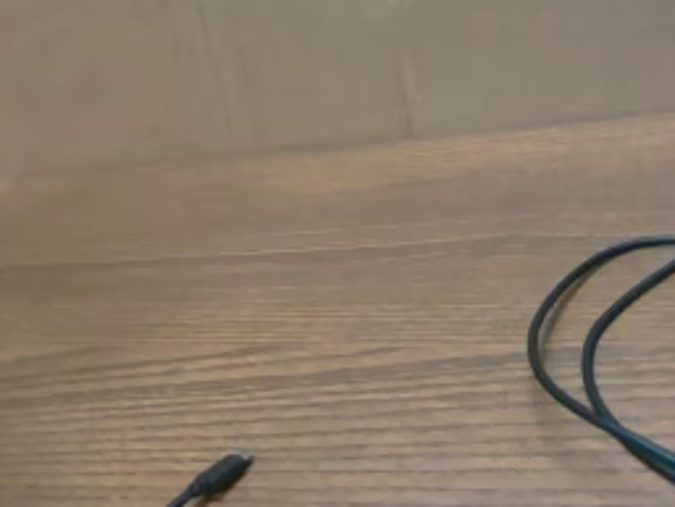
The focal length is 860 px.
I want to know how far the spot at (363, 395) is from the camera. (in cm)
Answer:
40.6cm.
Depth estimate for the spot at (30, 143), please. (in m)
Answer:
0.753m.
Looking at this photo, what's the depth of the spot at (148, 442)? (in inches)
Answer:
16.1in.
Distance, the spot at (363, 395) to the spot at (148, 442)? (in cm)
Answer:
10.4cm.
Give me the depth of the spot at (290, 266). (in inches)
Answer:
20.6in.
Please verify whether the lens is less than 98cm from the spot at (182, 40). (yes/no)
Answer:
Yes.
